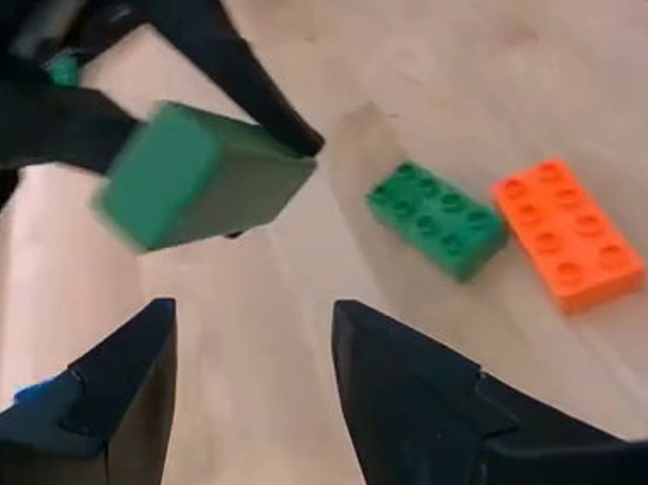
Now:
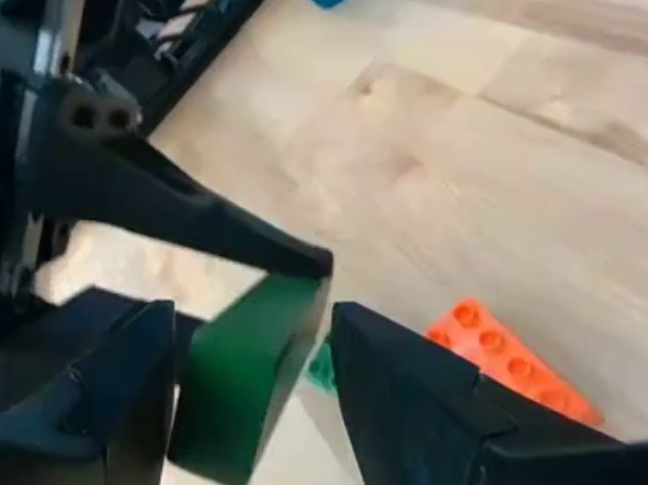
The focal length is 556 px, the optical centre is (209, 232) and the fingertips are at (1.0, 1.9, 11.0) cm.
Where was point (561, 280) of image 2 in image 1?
out of view
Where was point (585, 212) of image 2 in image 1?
out of view
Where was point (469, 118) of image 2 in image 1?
[605, 2]
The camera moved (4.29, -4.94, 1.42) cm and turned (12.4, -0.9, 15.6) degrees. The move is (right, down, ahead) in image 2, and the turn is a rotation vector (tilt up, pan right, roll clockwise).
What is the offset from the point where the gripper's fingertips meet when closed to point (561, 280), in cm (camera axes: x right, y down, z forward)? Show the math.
Same point in image 1: out of view, so can't triangulate
Estimated depth ≈ 23.3 cm
Right of the camera = (x - centre x) · depth / focal length = (561 - 209) · 23.3 / 556 = 14.8 cm
Down from the camera = (y - centre y) · depth / focal length = (280 - 232) · 23.3 / 556 = 2.0 cm
Offset = (right, down, depth) - fingertips = (14.8, 2.0, 23.3) - (1.0, 1.9, 11.0) = (13.8, 0.1, 12.3) cm
Between the fingers? no
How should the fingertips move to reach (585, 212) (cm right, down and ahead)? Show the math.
Same point in image 1: out of view, so can't triangulate
Estimated depth ≈ 24.0 cm
Right of the camera ≈ 16.4 cm
Down from the camera ≈ -0.9 cm
Offset = (right, down, depth) - fingertips = (16.4, -0.9, 24.0) - (1.0, 1.9, 11.0) = (15.4, -2.8, 13.0) cm
Between the fingers? no
